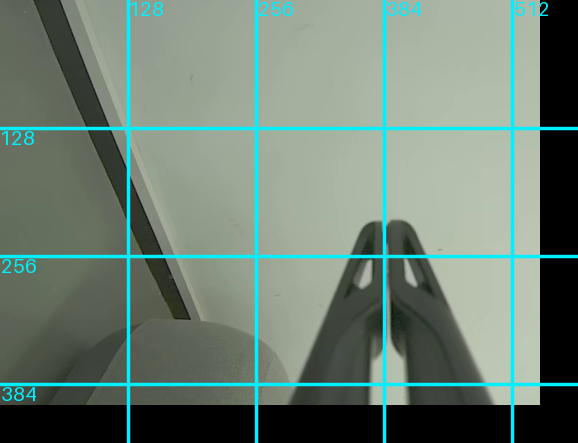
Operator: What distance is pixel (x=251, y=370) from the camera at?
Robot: The camera sees pixel (x=251, y=370) at a depth of 25.1 in.
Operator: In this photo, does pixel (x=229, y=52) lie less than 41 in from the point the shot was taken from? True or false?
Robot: true
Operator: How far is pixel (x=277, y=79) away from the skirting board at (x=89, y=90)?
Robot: The segment joining pixel (x=277, y=79) and the skirting board at (x=89, y=90) has a length of 11.7 in.
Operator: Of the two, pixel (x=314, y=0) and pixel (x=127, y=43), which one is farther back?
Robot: Of the pair pixel (x=314, y=0) and pixel (x=127, y=43), the one farther out is pixel (x=127, y=43).
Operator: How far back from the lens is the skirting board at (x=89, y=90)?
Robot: The distance from the camera to the skirting board at (x=89, y=90) comes out to 28.2 in.
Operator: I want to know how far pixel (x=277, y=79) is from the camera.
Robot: Pixel (x=277, y=79) has a depth from the camera of 24.8 in.
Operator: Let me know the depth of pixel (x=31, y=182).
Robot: The range from the camera to pixel (x=31, y=182) is 26.4 in.
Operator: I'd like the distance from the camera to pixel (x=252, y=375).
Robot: The depth of pixel (x=252, y=375) is 24.8 in.
